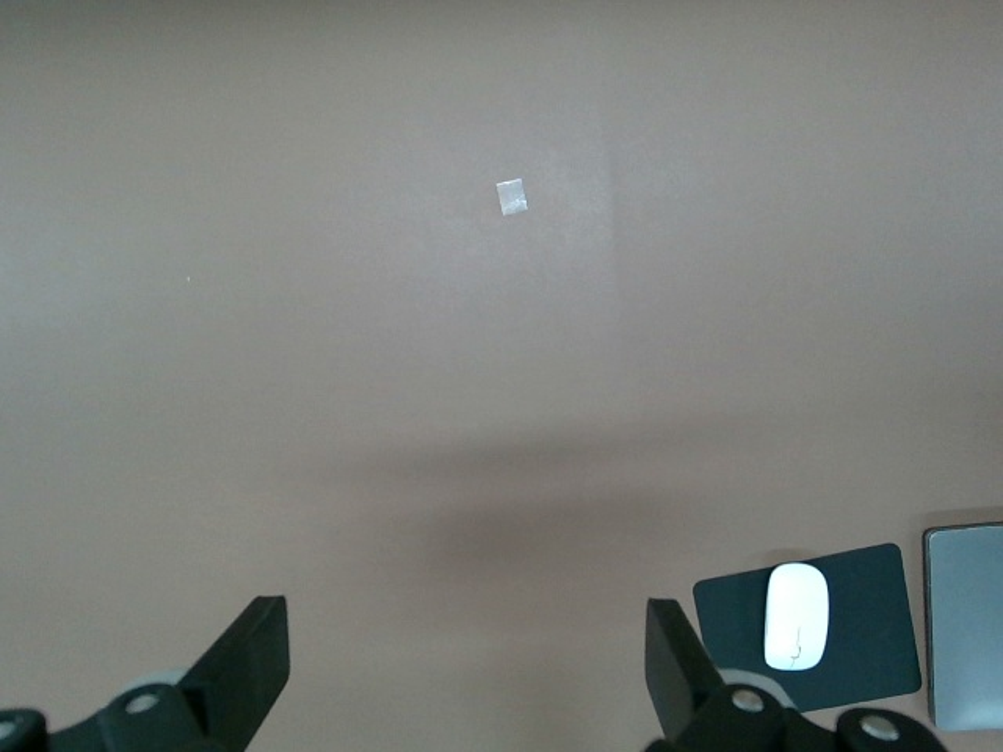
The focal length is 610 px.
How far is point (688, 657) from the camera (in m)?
0.12
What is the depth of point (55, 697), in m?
0.68
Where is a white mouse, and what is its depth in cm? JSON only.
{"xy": [798, 616], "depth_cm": 58.3}
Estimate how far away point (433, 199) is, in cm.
56.7
